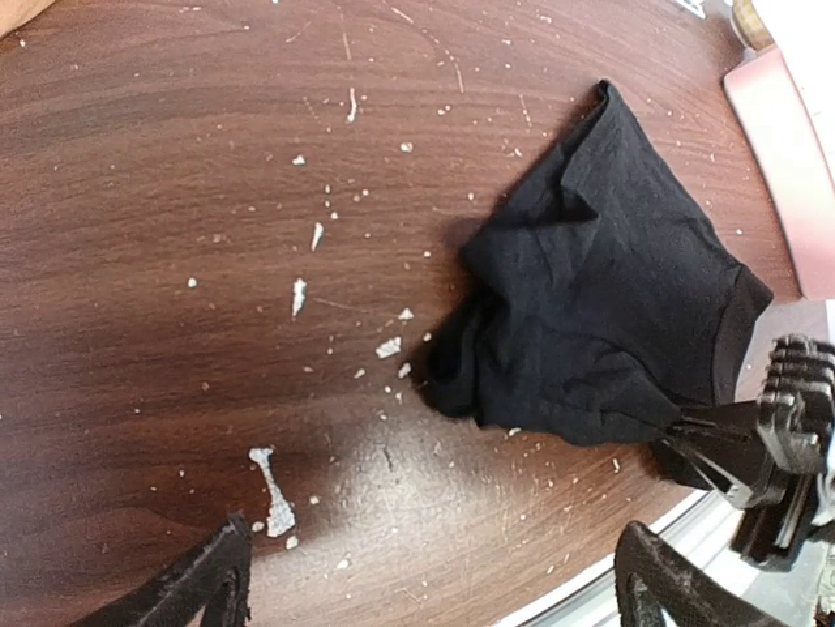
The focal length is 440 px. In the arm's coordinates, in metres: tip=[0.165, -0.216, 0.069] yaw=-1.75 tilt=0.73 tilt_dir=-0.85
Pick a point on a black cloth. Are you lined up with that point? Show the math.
Black cloth: at (609, 316)
Spot straight below the gripper: (352, 491)
Error right in the picture ≈ 0.130 m
Error up in the picture ≈ 0.069 m
Picture right, in the arm's axes = (cos(yaw), sin(yaw)) = (cos(-1.75), sin(-1.75)) = (-0.178, -0.984)
Picture up, in the arm's axes = (-sin(yaw), cos(yaw)) = (0.984, -0.178)
Move = error right × picture right + error up × picture up = 0.130 × (-0.178, -0.984) + 0.069 × (0.984, -0.178) = (0.045, -0.140) m
Goal = tip + move = (0.165, -0.216) + (0.045, -0.140) = (0.210, -0.356) m
Length of the move = √(0.045² + (-0.140)²) = 0.147 m
Lined up (within 0.02 m)? 0.147 ≥ 0.02, so no
